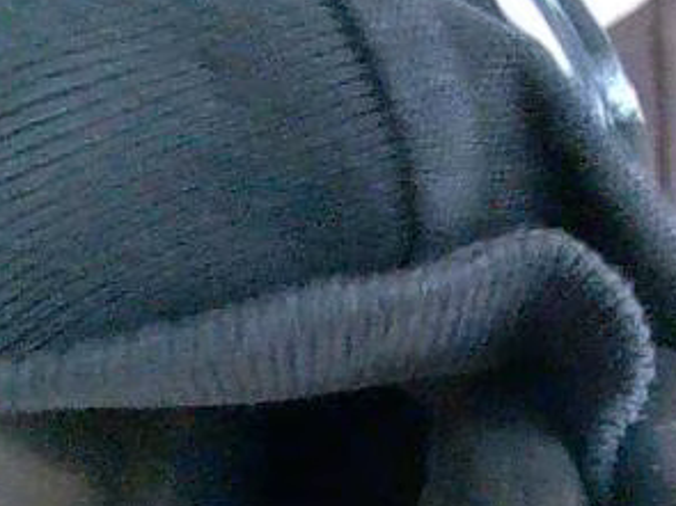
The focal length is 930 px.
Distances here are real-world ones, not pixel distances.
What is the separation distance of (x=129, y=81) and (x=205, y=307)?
18 mm

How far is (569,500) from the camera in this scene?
61 millimetres

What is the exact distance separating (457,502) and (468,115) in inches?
1.38

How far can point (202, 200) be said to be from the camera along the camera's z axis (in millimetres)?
70

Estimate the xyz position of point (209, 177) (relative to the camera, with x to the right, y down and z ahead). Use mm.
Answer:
(-9, -5, 71)

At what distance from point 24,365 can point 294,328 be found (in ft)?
0.058

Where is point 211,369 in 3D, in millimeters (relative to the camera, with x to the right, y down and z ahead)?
(-9, 8, 64)

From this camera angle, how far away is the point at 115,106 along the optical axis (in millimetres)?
69

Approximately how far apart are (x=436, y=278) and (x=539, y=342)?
0.011 metres

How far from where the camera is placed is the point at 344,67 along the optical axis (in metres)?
0.079

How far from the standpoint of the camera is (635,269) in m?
0.081

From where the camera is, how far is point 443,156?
79 millimetres

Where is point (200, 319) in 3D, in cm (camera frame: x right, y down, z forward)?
(-0.9, 0.5, 6.5)

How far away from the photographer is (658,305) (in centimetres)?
8.1

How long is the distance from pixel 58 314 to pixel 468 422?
0.030 metres

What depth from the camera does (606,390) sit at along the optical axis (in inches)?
2.69

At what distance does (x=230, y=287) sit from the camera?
6.8cm
